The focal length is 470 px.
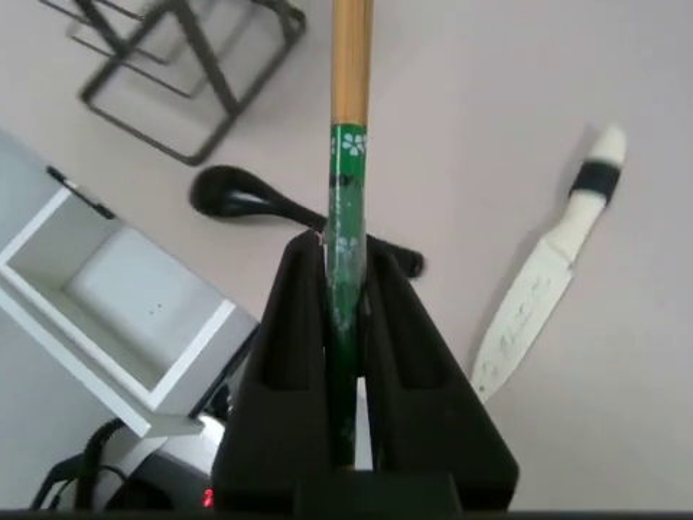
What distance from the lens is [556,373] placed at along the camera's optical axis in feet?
0.91

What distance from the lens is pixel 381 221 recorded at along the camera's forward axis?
1.018 feet

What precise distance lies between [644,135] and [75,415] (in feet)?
3.79

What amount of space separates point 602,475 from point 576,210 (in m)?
0.15

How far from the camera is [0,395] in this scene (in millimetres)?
1038

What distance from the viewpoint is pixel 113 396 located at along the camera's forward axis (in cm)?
51.2

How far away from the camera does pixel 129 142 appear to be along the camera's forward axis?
0.33 m

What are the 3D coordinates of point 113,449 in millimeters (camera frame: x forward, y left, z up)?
(788, 415, -338)

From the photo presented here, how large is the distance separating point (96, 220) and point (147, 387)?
294mm

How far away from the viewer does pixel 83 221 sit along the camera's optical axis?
26.62 inches

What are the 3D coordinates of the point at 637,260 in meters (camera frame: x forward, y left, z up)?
(0.303, -0.178, 0.000)

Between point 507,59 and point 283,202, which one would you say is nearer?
point 283,202

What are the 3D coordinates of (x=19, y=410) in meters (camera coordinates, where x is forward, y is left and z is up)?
(1.024, 0.772, -0.357)

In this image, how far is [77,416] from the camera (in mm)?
1013

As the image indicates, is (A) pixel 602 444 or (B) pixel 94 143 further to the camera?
(B) pixel 94 143

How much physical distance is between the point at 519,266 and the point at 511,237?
0.02 m

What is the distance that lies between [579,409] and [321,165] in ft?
0.71

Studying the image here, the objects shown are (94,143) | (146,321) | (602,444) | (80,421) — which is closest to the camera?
(602,444)

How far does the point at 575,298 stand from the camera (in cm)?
29.4

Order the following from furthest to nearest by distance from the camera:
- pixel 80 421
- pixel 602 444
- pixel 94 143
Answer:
1. pixel 80 421
2. pixel 94 143
3. pixel 602 444

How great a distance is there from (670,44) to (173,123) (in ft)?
1.21

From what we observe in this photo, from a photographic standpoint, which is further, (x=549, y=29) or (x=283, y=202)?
(x=549, y=29)

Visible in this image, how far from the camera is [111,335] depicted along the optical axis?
70.0 cm
